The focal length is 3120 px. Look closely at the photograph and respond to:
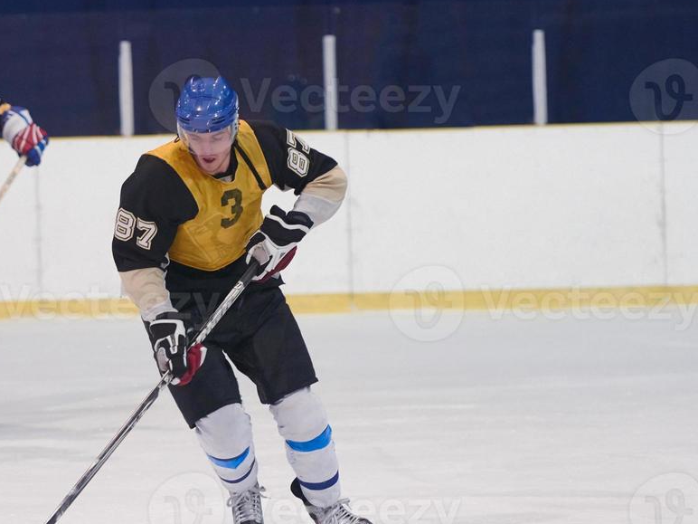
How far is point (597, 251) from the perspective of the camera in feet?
54.6

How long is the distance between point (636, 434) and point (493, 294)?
7.62m

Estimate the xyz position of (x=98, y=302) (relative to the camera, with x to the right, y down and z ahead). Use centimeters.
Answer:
(-137, 22, 1698)

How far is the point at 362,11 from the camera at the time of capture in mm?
18174

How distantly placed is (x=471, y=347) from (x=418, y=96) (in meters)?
4.75

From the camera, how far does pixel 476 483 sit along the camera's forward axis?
7.89 m

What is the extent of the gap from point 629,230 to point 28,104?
3.97 metres

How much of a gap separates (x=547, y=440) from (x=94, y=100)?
383 inches

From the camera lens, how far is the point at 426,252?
661 inches

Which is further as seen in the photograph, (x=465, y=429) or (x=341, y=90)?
(x=341, y=90)

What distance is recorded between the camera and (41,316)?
17046 mm

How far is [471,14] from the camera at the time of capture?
17.9 m

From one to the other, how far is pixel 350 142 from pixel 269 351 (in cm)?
1046

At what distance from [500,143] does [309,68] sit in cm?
184

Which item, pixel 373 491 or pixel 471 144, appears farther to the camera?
pixel 471 144

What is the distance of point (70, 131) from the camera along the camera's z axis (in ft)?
61.6

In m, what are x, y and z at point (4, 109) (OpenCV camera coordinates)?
(-1.18, -0.53, 10.74)

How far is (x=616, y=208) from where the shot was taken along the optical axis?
16.6 m

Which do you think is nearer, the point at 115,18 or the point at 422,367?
the point at 422,367

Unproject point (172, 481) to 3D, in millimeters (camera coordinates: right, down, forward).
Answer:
(-463, 576, 8174)

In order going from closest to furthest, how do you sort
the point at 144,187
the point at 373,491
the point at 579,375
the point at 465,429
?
the point at 144,187, the point at 373,491, the point at 465,429, the point at 579,375

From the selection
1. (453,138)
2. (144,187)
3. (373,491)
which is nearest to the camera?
(144,187)

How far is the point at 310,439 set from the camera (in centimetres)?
644
